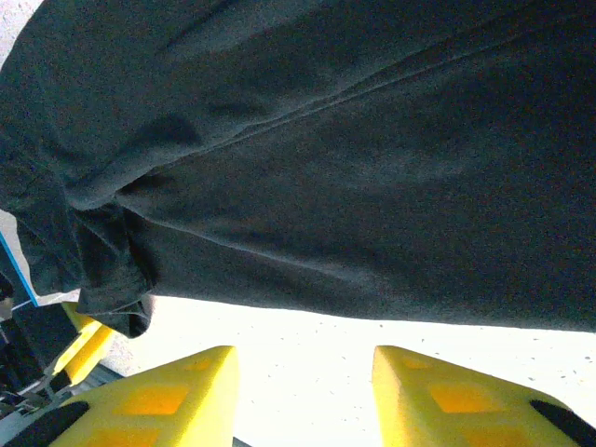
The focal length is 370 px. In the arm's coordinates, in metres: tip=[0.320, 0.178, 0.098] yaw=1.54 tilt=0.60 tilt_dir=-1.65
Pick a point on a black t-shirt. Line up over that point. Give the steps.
Black t-shirt: at (327, 139)
Spot straight below the gripper: (414, 240)
Offset right in the image ≈ -0.044 m
Offset up in the image ≈ 0.038 m
Image right, in the arm's axes = (cos(yaw), sin(yaw)) = (cos(1.54), sin(1.54)) = (0.031, 1.000)
Image up, in the arm's axes = (-sin(yaw), cos(yaw)) = (-1.000, 0.031)
Move = offset right × image right + offset up × image up = -0.044 × (0.031, 1.000) + 0.038 × (-1.000, 0.031) = (-0.039, -0.043) m
New position = tip + move = (0.320, 0.178) + (-0.039, -0.043) = (0.281, 0.135) m
Length of the move = √((-0.039)² + (-0.043)²) = 0.058 m
Lined up to begin with (within 0.02 m)? 0.058 ≥ 0.02, so no
